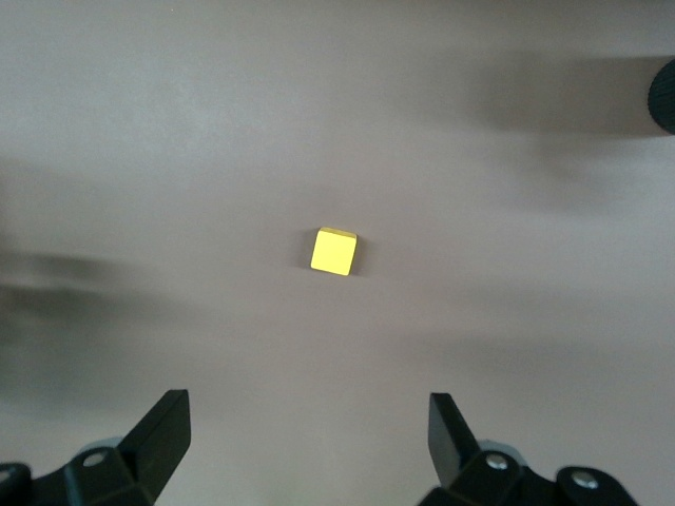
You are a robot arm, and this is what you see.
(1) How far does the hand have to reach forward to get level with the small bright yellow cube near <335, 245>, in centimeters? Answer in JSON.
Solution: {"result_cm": 35.9}
